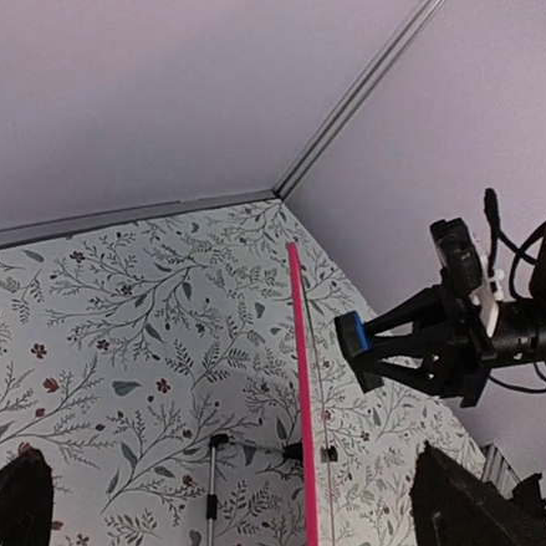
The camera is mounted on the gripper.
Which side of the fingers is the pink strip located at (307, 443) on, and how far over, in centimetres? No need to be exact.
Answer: Right 4 centimeters.
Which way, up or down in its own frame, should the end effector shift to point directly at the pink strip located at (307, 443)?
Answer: Down.
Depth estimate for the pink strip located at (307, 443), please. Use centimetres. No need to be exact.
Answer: 23 centimeters.
